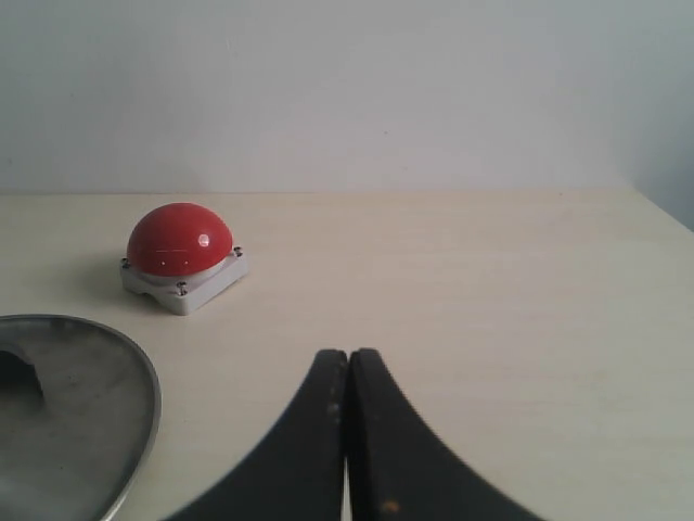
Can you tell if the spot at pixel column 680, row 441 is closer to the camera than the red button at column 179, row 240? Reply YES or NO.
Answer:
YES.
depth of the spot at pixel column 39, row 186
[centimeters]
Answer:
Roughly 67 cm.
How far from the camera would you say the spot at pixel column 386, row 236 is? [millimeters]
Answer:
Roughly 580 mm.
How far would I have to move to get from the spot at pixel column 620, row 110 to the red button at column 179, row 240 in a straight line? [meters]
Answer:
Roughly 0.52 m.
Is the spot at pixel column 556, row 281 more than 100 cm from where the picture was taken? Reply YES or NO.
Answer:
NO.
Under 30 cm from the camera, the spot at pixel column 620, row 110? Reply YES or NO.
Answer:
NO.
